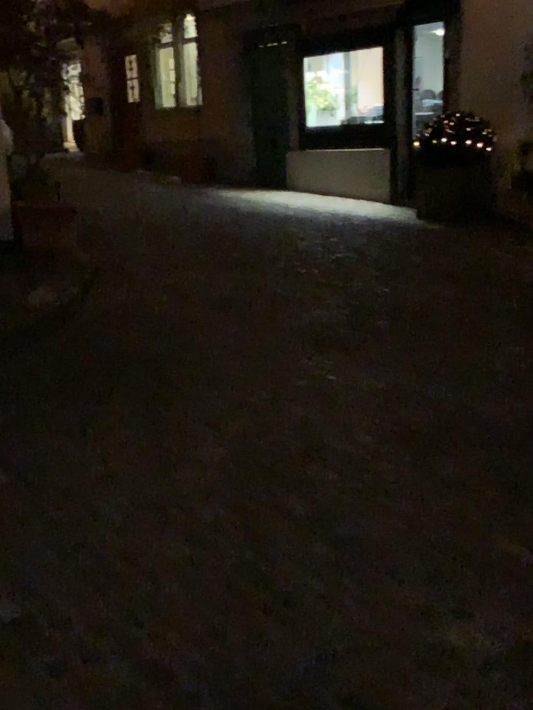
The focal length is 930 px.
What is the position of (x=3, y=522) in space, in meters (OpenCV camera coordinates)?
(-0.89, 0.56, 3.15)

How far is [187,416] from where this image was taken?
165 inches

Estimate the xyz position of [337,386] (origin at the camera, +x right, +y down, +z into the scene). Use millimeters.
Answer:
(350, 155, 4622)

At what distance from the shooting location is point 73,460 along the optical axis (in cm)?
369

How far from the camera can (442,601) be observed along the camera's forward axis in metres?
2.62

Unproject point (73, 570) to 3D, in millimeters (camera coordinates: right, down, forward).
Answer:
(-580, 648, 2817)

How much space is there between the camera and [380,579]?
2.74 metres

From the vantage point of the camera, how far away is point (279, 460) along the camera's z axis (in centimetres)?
367

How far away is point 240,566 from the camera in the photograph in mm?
2829

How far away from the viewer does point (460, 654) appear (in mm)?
2362

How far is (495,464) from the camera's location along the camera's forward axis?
3.62 m

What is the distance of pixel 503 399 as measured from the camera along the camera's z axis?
4.42m
